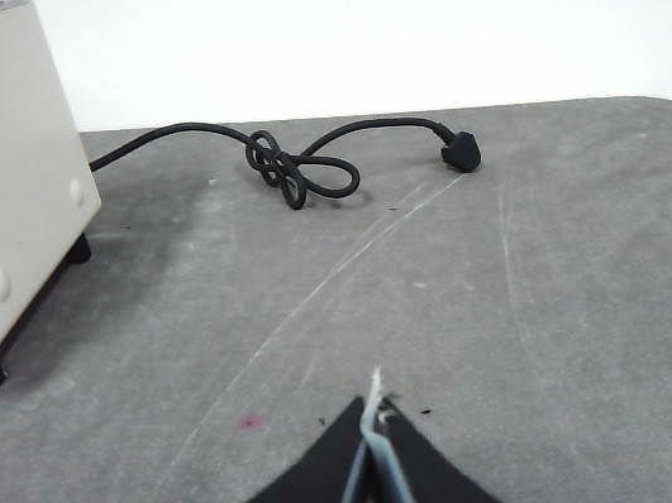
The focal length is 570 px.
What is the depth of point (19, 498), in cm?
25.3
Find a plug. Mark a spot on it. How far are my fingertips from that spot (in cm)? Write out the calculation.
Where the fingertips would meet: pixel (372, 410), depth ≈ 13.4 cm
Plug: pixel (460, 156), depth ≈ 53.5 cm
Forward = object depth - fingertip depth = 53.5 - 13.4 = 40.1 cm
Right of the fingertips ≈ 8.1 cm
Down from the fingertips ≈ -16.1 cm
Straight-line distance = sqrt(forward^2 + right^2 + down^2) = sqrt(40.1^2 + 8.1^2 + (-16.1)^2) = 44.0 cm
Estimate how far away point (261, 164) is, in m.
0.533
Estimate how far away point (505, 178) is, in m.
0.527
